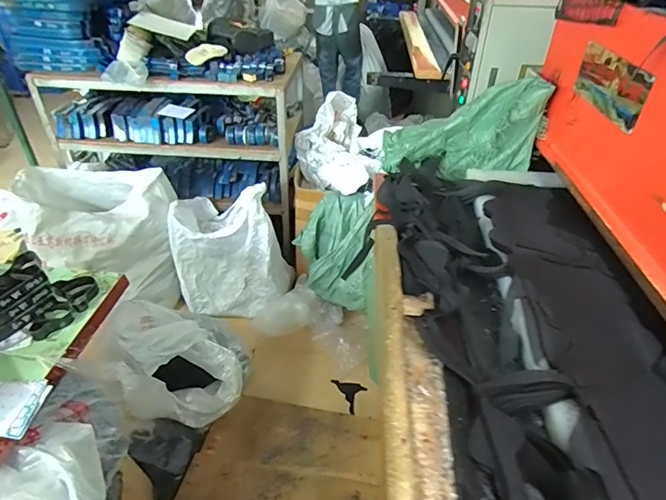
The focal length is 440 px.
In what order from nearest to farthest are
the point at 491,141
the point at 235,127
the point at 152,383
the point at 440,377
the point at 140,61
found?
1. the point at 440,377
2. the point at 491,141
3. the point at 152,383
4. the point at 140,61
5. the point at 235,127

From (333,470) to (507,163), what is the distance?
1073mm

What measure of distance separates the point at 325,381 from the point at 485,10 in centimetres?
151.1

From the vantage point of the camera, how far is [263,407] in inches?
63.36

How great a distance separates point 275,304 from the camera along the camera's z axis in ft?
6.569

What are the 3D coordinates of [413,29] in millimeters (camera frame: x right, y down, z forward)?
(443, -1213, 2420)

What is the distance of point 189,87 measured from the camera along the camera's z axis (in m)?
1.766

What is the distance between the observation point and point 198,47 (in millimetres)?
1853

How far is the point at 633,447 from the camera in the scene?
1.728ft

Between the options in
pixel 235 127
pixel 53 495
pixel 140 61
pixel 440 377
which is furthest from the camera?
pixel 235 127

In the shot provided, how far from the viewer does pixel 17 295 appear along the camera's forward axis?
100.7 centimetres

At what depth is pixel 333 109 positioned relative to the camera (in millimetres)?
2152

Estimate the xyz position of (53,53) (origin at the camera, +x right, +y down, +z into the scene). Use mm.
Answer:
(-1147, -806, 1831)

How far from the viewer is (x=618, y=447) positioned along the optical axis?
52.6 centimetres

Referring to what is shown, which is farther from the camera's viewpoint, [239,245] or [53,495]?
[239,245]

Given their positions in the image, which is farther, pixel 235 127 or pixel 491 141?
pixel 235 127

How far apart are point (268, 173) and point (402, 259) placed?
1544 mm

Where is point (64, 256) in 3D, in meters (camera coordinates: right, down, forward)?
(-1.084, 0.027, 1.802)

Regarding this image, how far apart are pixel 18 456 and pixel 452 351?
832 mm

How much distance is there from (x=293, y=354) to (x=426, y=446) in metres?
1.435

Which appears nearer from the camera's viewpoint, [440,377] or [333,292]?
[440,377]

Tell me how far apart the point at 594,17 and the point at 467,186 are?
0.434 m

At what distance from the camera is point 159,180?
1.946m
